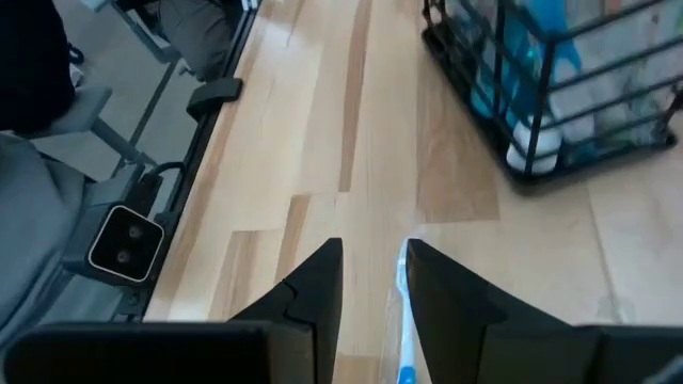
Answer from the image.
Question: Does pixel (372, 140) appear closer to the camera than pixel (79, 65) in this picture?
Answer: Yes.

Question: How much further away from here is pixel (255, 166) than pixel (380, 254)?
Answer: 0.072m.

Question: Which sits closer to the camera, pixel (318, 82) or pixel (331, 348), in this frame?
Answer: Pixel (331, 348).

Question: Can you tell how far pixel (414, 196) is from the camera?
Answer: 0.213m.

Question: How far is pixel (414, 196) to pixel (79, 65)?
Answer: 3.260m.

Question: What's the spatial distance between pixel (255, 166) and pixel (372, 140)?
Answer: 0.096m.

